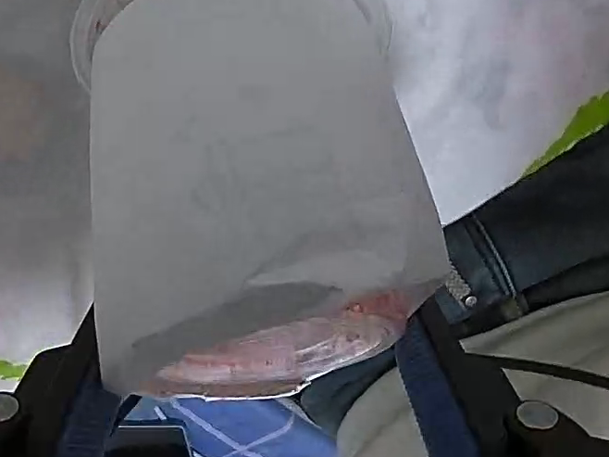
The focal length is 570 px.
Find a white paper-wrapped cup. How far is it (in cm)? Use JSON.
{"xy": [265, 215], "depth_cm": 8.1}
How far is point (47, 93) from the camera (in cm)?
16.1
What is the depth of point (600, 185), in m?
0.322
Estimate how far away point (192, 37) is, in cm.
9.9
